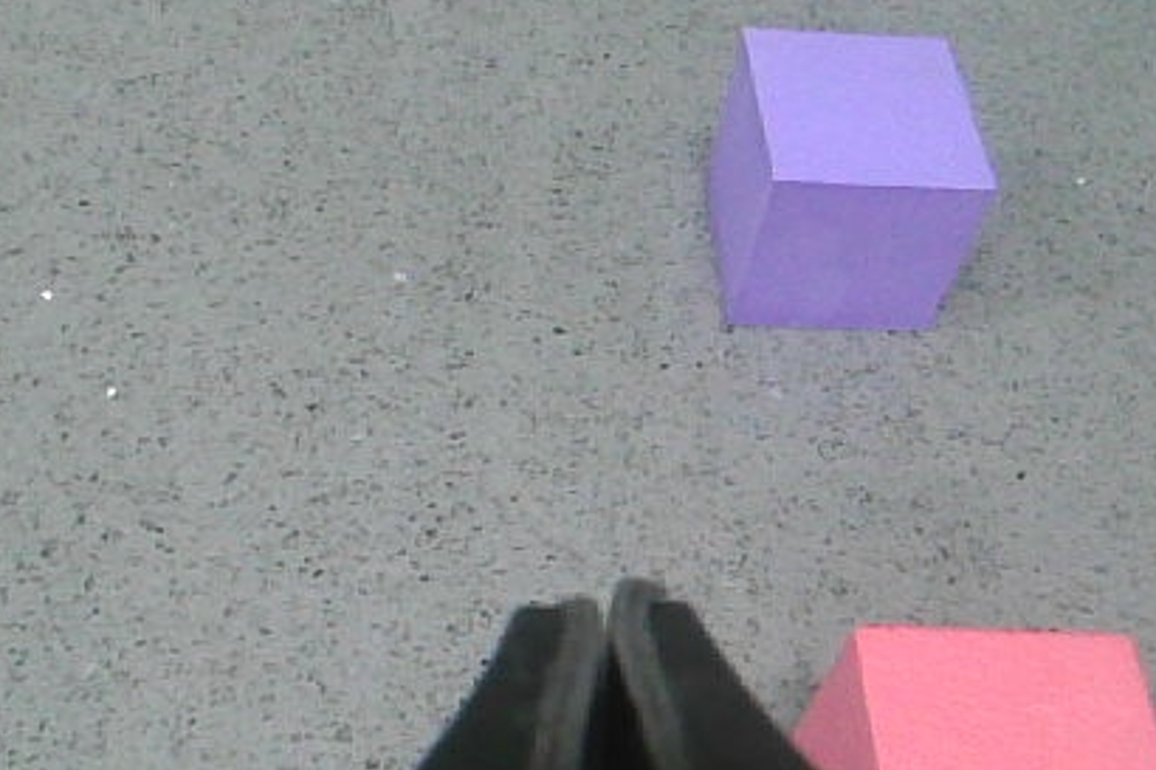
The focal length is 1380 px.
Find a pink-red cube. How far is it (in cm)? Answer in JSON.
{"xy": [1002, 748], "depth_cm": 26.7}
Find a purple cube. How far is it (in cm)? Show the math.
Pixel: (852, 176)
Edges: (845, 326), (860, 36)
Span in pixels = sqrt((860 - 845)^2 + (326 - 36)^2) = 290 px
Real span ≈ 8.2 cm
Depth = focal length * real span / span in pixels = 1380 * 8.2 / 290 = 39.0 cm
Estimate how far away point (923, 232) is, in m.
0.37
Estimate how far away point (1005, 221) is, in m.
0.44
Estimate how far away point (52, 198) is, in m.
0.40
